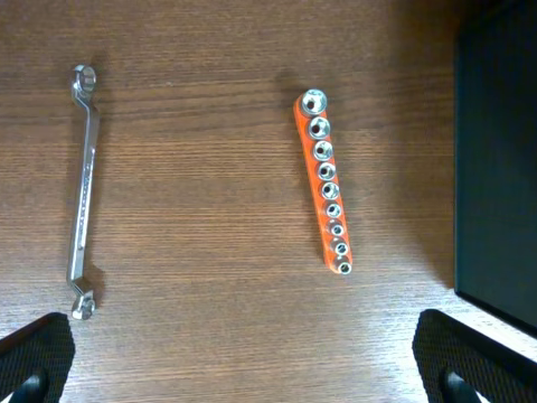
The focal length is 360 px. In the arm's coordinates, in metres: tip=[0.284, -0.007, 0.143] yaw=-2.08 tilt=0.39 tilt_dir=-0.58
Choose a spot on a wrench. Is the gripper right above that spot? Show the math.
Wrench: at (84, 73)
Spot straight below the gripper: (237, 237)
Error right in the picture ≈ -0.097 m
Error up in the picture ≈ 0.105 m
Picture right, in the arm's axes = (cos(yaw), sin(yaw)) = (cos(-2.08), sin(-2.08)) = (-0.487, -0.873)
Picture up, in the arm's axes = (-sin(yaw), cos(yaw)) = (0.873, -0.487)
Move = error right * picture right + error up * picture up = -0.097 * (-0.487, -0.873) + 0.105 * (0.873, -0.487) = (0.139, 0.034) m
Target = tip + move = (0.284, -0.007) + (0.139, 0.034) = (0.423, 0.027) m
Distance to move = sqrt(0.139^2 + 0.034^2) = 0.143 m
Lined up (within 0.02 m)? 0.143 >= 0.02, so no
